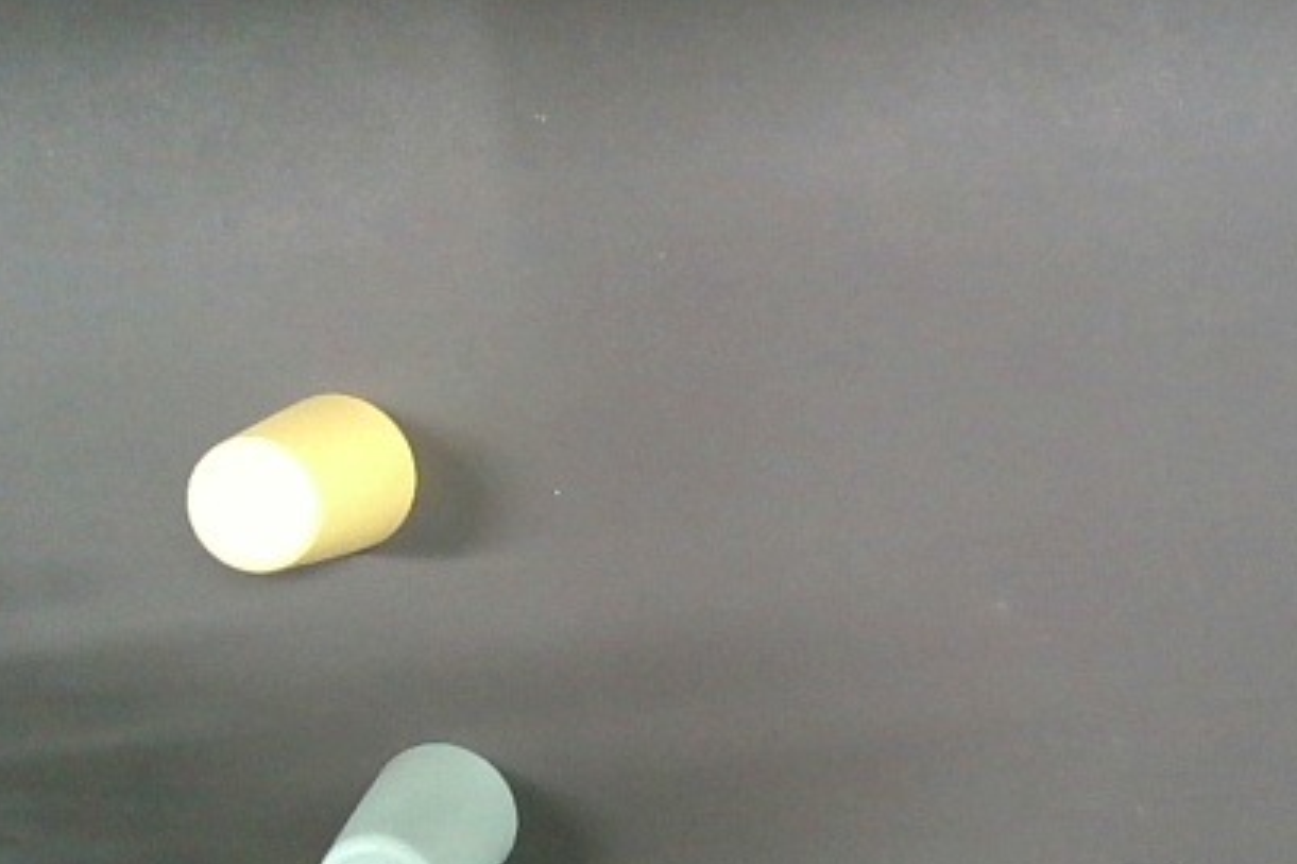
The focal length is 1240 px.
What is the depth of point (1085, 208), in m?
0.55
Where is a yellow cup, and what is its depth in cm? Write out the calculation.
Location: (307, 489)
Endpoints: (194, 521), (408, 449)
Span in the image = sqrt((408 - 194)^2 + (521 - 449)^2) = 226 px
True span: about 10.0 cm
Distance = focal length * true span / span in the image = 1240 * 10.0 / 226 = 54.9 cm
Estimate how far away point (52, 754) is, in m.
0.62
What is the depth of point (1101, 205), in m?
0.55
